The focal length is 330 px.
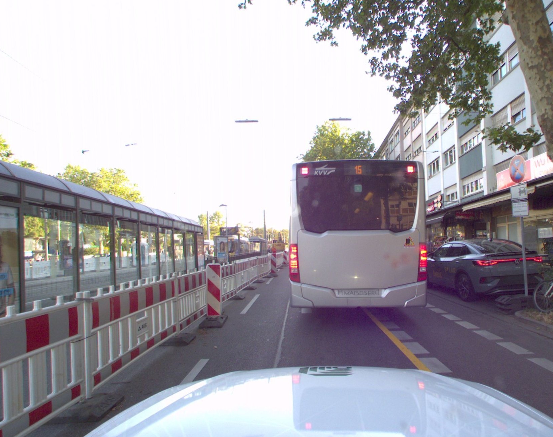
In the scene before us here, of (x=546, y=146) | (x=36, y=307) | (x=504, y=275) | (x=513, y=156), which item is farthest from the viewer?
(x=504, y=275)

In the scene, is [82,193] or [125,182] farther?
[125,182]

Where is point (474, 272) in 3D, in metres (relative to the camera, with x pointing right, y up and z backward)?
(4.87, -1.30, -7.29)

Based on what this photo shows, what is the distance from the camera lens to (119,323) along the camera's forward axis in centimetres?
391

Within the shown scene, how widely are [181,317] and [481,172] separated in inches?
762

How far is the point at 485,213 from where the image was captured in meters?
17.9

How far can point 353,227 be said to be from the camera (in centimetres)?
568

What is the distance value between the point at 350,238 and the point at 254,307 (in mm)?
3628

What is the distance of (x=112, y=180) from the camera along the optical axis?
68246 mm

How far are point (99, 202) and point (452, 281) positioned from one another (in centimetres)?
921

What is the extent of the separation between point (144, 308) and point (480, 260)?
7147 millimetres

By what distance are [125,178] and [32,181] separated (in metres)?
67.0

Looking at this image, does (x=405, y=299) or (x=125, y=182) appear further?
(x=125, y=182)

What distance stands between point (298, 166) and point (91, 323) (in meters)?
3.92

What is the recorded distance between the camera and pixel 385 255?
555 centimetres

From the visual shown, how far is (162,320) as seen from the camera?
492 centimetres

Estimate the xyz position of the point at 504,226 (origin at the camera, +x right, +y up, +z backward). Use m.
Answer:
(12.61, -0.39, -16.34)

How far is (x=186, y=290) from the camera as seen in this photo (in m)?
6.24

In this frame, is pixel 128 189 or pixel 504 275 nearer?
pixel 504 275

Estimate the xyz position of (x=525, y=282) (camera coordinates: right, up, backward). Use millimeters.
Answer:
(5358, -1329, -6231)

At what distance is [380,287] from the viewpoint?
18.3 ft

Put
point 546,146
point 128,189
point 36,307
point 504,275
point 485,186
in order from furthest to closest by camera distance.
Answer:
1. point 128,189
2. point 485,186
3. point 504,275
4. point 546,146
5. point 36,307

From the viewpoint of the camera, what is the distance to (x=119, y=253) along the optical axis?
1169 inches
